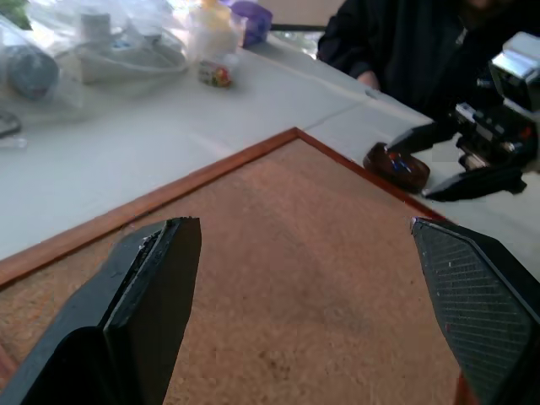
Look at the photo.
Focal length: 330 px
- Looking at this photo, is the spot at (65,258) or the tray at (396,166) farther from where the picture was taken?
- the tray at (396,166)
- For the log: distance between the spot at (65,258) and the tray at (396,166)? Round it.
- 40 cm
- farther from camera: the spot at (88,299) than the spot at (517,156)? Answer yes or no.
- no
